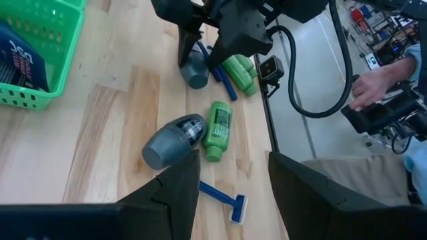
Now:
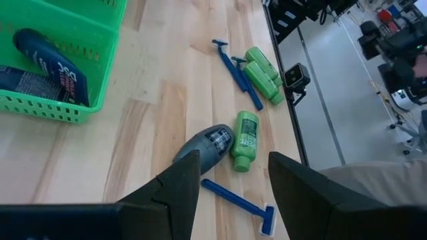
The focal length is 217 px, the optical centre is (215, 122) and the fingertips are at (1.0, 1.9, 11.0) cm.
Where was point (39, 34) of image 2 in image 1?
out of view
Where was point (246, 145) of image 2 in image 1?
[218, 135]
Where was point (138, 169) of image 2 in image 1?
[105, 159]
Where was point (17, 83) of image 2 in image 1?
out of view
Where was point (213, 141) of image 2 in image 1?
[185, 131]
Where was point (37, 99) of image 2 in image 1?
out of view
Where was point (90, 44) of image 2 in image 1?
[50, 22]
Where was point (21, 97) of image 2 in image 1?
out of view
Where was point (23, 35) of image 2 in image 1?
out of view
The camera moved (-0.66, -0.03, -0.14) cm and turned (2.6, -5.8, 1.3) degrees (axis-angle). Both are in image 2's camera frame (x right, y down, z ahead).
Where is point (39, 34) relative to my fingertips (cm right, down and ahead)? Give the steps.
In image 1: out of view, so can't triangulate
Depth by eye ≈ 20.5 cm
Right of the camera ≈ -16.8 cm
Down from the camera ≈ -8.5 cm
From the fingertips = (right, down, depth) − fingertips = (-16.8, -8.5, 20.5) − (1.0, 1.9, 11.0) = (-17.8, -10.4, 9.5) cm
If I closed now, would that point be between the fingertips? no
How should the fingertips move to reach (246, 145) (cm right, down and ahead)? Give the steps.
In image 1: (218, 135)
Lens distortion: small
With the camera's turn undone = (218, 135) rotated by (-2.6, 5.8, -1.3) degrees = (241, 145)
Disparity in x = 241 − 246 = -5 px, too small to triangulate
Depth by eye ≈ 28.0 cm
Right of the camera = (x − centre x) × depth ÷ focal length = (246 − 215) × 28.0 ÷ 217 = 4.0 cm
Down from the camera = (y − centre y) × depth ÷ focal length = (145 − 122) × 28.0 ÷ 217 = 3.0 cm
From the fingertips = (right, down, depth) − fingertips = (4.0, 3.0, 28.0) − (1.0, 1.9, 11.0) = (3.0, 1.1, 17.0) cm
If I closed now, would that point be between the fingertips? no
